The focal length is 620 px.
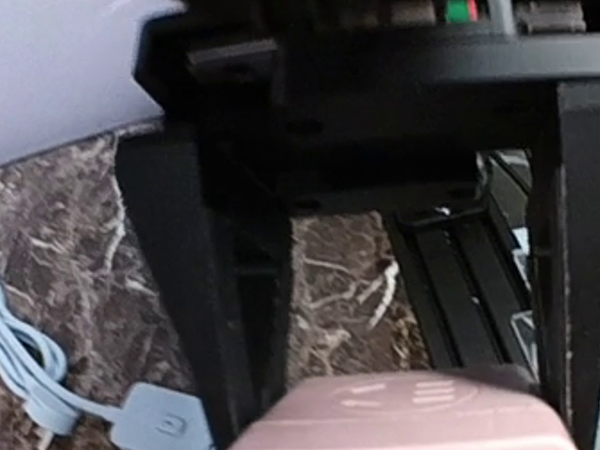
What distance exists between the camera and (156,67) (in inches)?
4.84

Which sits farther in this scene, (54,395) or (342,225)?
(342,225)

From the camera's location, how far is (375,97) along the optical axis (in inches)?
4.26

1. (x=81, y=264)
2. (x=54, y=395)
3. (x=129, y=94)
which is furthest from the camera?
(x=129, y=94)

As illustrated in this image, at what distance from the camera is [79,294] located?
471mm

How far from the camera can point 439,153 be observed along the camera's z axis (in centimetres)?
14.7

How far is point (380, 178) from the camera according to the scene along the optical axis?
0.149 m

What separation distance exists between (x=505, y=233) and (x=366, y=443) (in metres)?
0.367

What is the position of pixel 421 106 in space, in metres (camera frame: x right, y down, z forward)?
(0.022, -0.022, 0.111)

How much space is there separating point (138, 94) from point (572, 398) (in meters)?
0.655

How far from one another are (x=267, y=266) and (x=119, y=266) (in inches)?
14.53

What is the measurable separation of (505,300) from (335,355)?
12.0cm

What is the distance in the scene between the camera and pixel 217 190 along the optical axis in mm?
121

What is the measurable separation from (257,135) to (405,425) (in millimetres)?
66

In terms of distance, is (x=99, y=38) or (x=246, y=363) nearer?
(x=246, y=363)

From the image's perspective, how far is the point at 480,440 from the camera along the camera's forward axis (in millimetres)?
87

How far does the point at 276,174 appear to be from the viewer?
148 mm

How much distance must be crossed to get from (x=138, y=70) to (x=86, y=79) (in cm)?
59.7

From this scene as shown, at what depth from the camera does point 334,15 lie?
11.3cm

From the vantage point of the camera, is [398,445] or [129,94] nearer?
[398,445]

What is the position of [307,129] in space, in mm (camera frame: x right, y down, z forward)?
(1, -19, 121)

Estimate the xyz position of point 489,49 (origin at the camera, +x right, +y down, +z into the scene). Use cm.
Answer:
(3.3, -3.1, 10.2)

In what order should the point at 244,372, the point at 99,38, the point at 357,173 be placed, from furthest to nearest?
1. the point at 99,38
2. the point at 357,173
3. the point at 244,372
